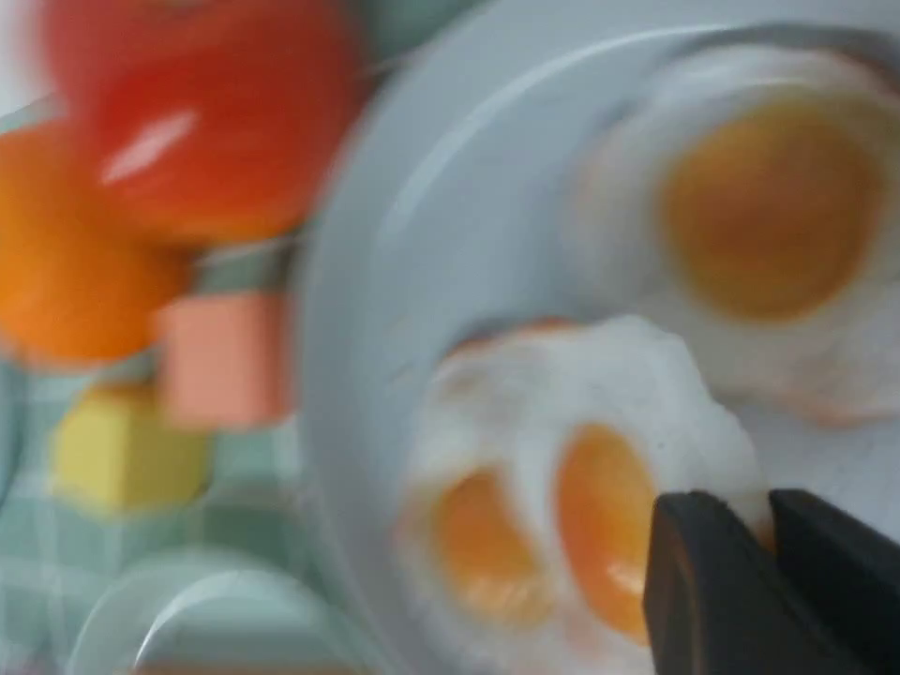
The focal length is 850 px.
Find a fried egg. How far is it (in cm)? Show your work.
Position in the image: (776, 226)
Edge pixels: (774, 47), (774, 399)
Size in pixels = 399 - 47 = 352 px
Real size ≈ 6.8 cm
Distance from the camera = focal length × real size / size in pixels = 850 × 6.8 / 352 = 16.4 cm
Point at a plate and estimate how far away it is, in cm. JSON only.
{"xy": [434, 261], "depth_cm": 21.6}
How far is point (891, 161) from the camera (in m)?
0.152
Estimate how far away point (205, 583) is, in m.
0.287
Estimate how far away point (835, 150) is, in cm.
15.7
